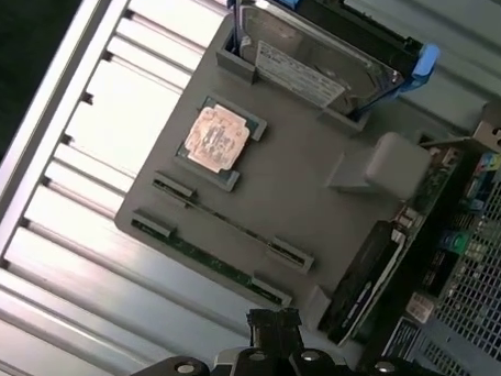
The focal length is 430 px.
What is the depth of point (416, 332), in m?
0.334
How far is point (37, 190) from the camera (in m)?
0.370
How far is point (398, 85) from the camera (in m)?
0.232
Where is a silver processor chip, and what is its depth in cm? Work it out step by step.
Location: (218, 136)
Edge pixels: (203, 165), (231, 111)
Apparent size = sqrt((231 - 203)^2 + (165 - 111)^2) = 61 px
Actual size ≈ 4.9 cm
Distance from the camera = focal length * actual size / apparent size = 430 * 4.9 / 61 = 34.5 cm
